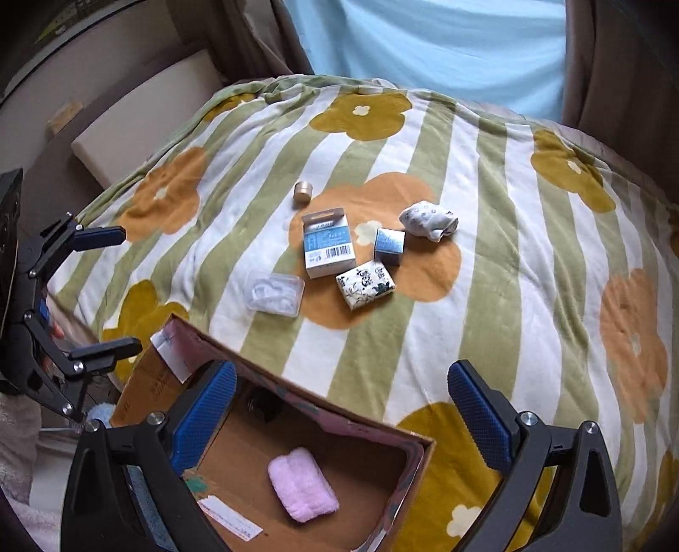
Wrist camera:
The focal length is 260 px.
Checking: how far is point (410, 108) from my camera right now?
Roughly 0.53 metres from the viewpoint.
In terms of depth, which comes first from the camera: point (330, 167) or point (265, 111)?
Point (330, 167) is nearer the lens.
Which lies at the greater depth: point (212, 406) or point (120, 284)?
I'd go with point (120, 284).
